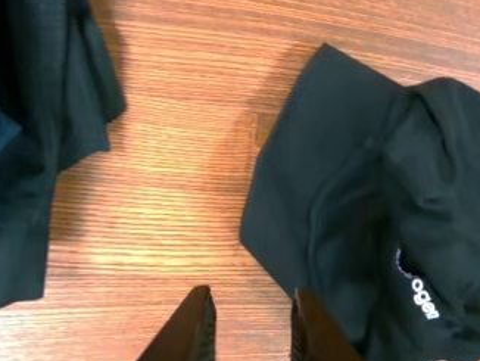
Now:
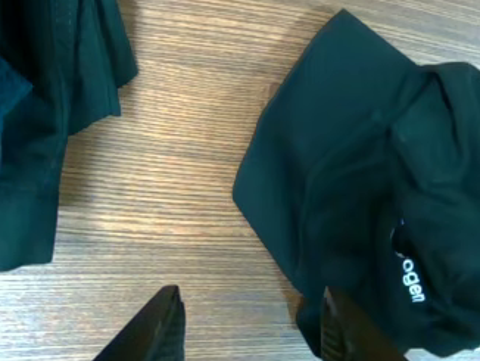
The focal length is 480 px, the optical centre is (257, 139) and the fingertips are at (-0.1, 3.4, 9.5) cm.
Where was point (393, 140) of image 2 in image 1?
[386, 163]
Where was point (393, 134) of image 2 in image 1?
[386, 157]
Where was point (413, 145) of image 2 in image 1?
[405, 164]
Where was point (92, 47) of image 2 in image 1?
[79, 86]
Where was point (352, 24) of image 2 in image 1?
[339, 55]
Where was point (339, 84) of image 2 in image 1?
[326, 113]
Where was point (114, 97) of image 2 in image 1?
[102, 133]
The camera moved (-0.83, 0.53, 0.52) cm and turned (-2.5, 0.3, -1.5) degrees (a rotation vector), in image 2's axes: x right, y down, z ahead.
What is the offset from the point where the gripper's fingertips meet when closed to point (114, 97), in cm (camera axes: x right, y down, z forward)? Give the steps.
In image 1: (102, 133)
Lens distortion: small, but there's too little parallax to triangulate reliably
Estimated depth ≈ 23.3 cm
Right of the camera = (x - centre x) × depth / focal length = (114 - 257) × 23.3 / 480 = -6.9 cm
Down from the camera = (y - centre y) × depth / focal length = (97 - 139) × 23.3 / 480 = -2.0 cm
From the fingertips = (right, down, depth) - fingertips = (-6.9, -2.0, 23.3) - (-0.1, 3.4, 9.5) = (-6.8, -5.4, 13.8) cm
Would closing now pinch that exact spot? no
